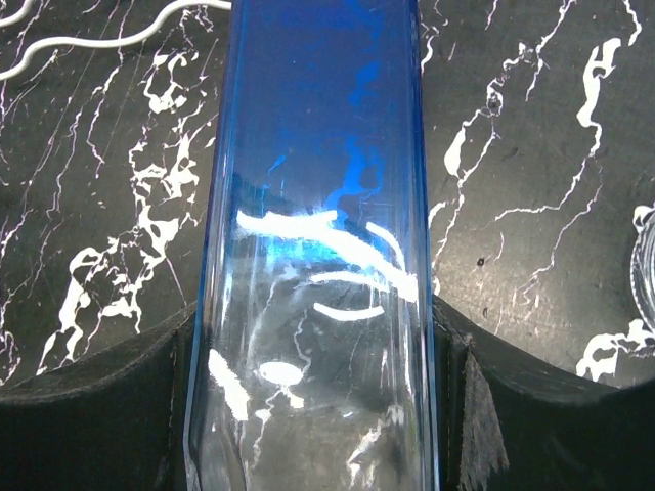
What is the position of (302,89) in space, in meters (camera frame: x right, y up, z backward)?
(-0.007, 0.045, -0.127)

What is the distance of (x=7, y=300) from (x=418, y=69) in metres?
0.283

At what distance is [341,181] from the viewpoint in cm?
12.0

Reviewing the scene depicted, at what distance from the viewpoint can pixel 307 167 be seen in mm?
121

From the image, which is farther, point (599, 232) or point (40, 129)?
point (40, 129)

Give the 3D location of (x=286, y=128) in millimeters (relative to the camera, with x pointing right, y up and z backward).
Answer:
(-11, 33, -124)

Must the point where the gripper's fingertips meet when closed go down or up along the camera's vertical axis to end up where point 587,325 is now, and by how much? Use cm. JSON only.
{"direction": "down", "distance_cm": 2.0}

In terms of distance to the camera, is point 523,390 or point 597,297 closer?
point 523,390

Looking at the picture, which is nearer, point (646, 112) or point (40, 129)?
point (646, 112)

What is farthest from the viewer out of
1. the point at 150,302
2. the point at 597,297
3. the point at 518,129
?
the point at 150,302

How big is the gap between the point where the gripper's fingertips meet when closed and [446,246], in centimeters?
10.6

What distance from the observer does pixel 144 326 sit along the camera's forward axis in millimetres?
258

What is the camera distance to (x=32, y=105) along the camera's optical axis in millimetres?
301

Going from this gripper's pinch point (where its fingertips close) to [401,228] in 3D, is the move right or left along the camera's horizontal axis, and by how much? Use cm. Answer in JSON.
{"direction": "right", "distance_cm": 2.1}

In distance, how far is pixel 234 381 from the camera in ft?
0.351

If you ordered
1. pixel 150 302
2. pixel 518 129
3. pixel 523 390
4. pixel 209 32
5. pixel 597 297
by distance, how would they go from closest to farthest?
pixel 523 390
pixel 597 297
pixel 518 129
pixel 150 302
pixel 209 32

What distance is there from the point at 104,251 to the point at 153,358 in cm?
20.8

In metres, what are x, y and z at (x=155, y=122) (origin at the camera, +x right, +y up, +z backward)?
(-0.107, 0.077, -0.280)

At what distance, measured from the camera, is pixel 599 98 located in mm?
228

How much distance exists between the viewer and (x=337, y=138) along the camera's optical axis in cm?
12.3

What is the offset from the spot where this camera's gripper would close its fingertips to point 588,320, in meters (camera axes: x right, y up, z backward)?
(0.130, -0.018, -0.062)

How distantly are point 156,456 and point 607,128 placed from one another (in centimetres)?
24.9

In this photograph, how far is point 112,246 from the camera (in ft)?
0.889

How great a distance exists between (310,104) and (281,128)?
0.43 inches

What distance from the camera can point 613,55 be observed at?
0.231 meters

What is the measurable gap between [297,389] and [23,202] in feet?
0.885

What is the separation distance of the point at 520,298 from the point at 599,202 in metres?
0.064
